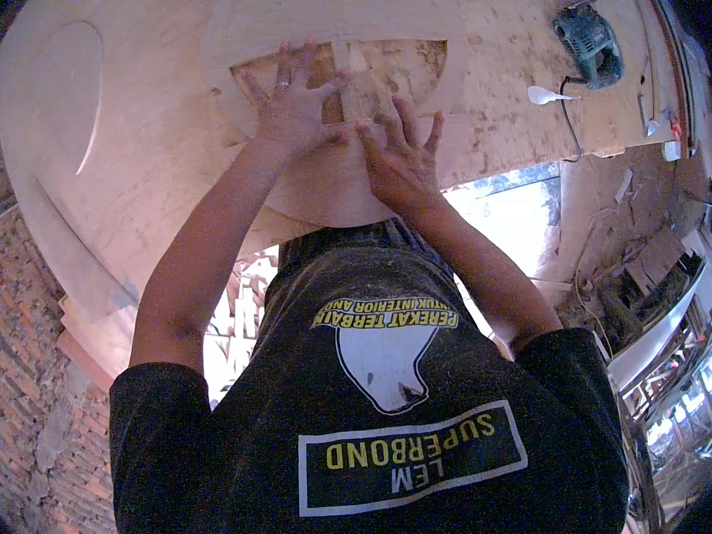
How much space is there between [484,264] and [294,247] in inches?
13.40

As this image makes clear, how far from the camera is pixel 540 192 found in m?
1.269

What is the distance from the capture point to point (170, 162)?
0.356 meters

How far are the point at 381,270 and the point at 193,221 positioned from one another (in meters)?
0.201

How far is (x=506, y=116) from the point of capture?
38.1cm

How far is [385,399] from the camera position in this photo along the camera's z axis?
171mm

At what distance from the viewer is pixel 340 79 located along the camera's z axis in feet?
1.051

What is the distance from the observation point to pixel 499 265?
31.7 cm

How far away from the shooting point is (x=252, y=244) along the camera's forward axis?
18.42 inches

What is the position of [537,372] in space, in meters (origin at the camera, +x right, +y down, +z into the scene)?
(0.214, 0.122, 0.253)

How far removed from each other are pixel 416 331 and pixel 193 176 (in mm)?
420

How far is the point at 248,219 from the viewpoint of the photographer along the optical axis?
0.276 m

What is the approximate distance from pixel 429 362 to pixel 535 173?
1.473m

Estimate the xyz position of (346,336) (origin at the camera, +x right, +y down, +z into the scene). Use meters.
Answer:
(-0.007, 0.055, 0.211)

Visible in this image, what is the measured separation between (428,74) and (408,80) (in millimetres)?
35

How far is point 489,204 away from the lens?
1.305 m

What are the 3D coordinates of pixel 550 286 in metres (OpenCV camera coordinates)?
(1.326, 0.127, 1.514)

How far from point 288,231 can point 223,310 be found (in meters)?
1.216
